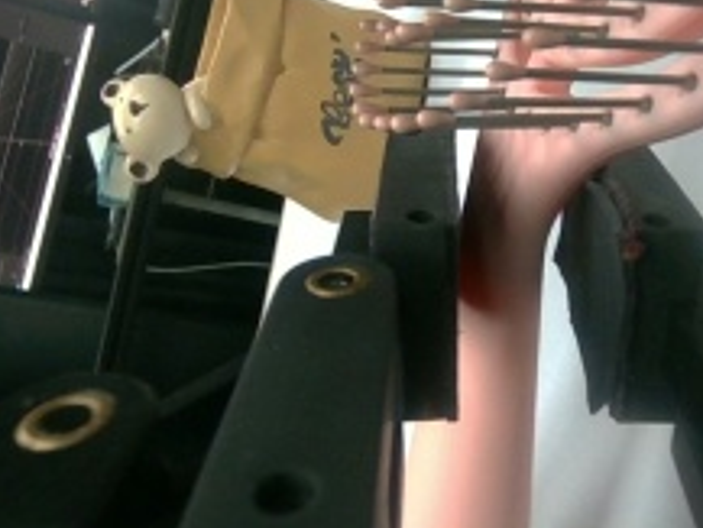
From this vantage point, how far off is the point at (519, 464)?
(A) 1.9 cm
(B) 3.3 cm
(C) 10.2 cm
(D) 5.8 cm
C
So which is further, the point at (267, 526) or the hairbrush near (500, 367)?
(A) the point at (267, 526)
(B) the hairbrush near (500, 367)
B
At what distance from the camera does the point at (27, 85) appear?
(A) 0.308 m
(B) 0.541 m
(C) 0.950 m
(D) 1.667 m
D
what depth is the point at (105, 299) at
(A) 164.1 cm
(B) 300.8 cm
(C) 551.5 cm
A
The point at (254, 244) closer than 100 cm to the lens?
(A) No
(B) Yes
A
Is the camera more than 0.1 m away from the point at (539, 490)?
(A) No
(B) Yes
B
